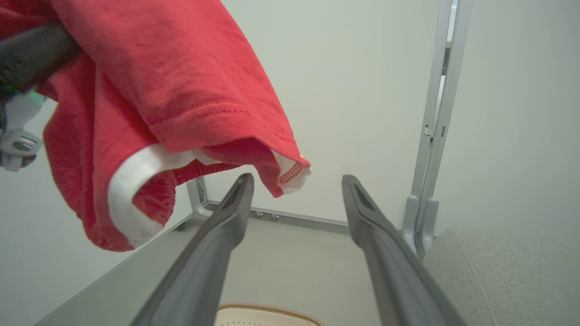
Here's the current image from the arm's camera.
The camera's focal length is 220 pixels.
Based on this photo, what's the distance between pixel [535, 171] and pixel [284, 218]?
A. 0.934 metres
B. 1.904 metres
Answer: A. 0.934 metres
Need to know the nearer one: pixel [535, 171] or pixel [486, 230].
A. pixel [486, 230]
B. pixel [535, 171]
Answer: A. pixel [486, 230]
How far back from the lens is pixel [478, 149]?
A. 1.428 metres
B. 0.706 metres
C. 0.349 metres
D. 2.891 metres
Answer: B. 0.706 metres
Is pixel [57, 249] nearer the camera than pixel [355, 56] is?
A. No
B. Yes
Answer: B. Yes
Measure pixel [355, 56] to pixel [218, 176], straight line.
A. 1.607 metres
B. 0.184 metres
C. 0.780 metres
D. 0.379 metres
Answer: C. 0.780 metres
Measure how far pixel [478, 149] and pixel [486, 230] are from each other.
A. 0.389 metres
B. 0.042 metres
C. 0.089 metres
D. 0.186 metres
Answer: A. 0.389 metres
